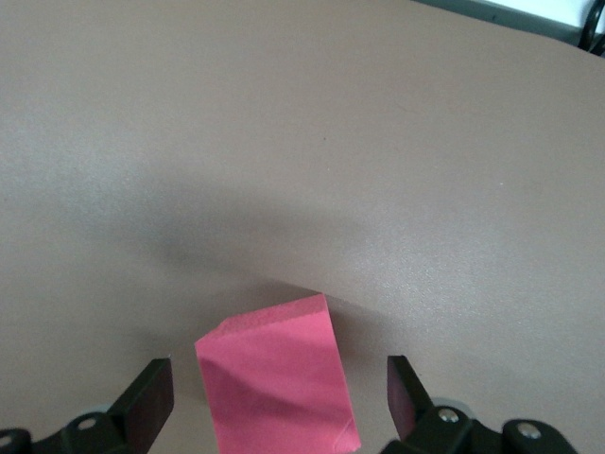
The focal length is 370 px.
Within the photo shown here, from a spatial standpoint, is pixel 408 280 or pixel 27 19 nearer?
pixel 408 280

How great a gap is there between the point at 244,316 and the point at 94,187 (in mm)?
125

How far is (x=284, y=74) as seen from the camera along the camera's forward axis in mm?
225

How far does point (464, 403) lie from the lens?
0.208m

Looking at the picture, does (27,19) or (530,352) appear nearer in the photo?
(530,352)

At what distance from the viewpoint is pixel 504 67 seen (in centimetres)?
22.0

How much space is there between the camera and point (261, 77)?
0.741 feet

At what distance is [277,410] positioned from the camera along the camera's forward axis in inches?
6.03

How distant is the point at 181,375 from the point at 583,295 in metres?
0.239

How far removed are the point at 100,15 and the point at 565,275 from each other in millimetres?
328

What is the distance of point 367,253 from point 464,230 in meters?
0.059

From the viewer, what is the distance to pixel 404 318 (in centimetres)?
21.3

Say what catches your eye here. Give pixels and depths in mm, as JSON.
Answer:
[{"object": "red block", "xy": [280, 383], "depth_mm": 154}]

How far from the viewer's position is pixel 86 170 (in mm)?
226

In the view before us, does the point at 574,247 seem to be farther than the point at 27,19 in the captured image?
No

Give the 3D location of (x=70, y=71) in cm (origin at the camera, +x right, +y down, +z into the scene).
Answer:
(-15.0, -10.0, 23.1)

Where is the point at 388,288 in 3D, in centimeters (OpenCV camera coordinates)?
(4.9, 3.5, 21.4)

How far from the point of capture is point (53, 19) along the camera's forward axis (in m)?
0.234
